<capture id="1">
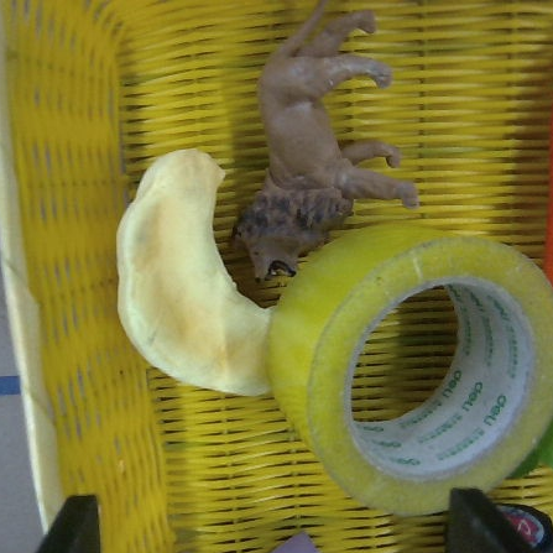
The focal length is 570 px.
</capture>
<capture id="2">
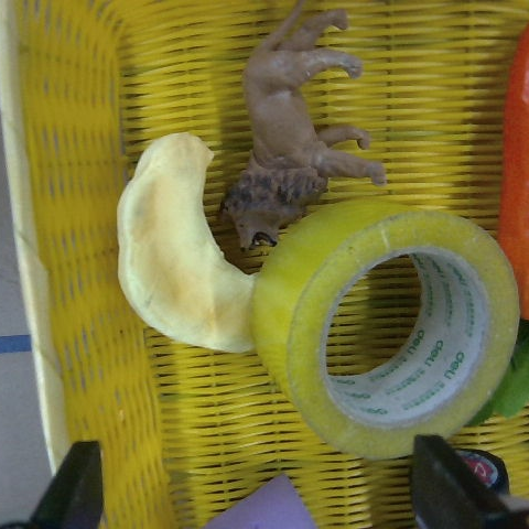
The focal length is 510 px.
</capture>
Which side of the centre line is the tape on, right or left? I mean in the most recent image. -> right
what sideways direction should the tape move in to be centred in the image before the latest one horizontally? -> left
